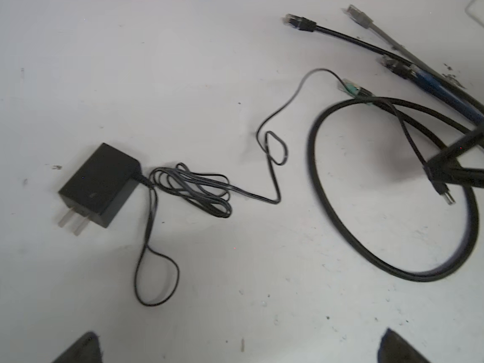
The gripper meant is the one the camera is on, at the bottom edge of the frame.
**Question:** Quick one: fingertip distance to the plug @ (94, 193)?
**Answer:** 15.1 centimeters

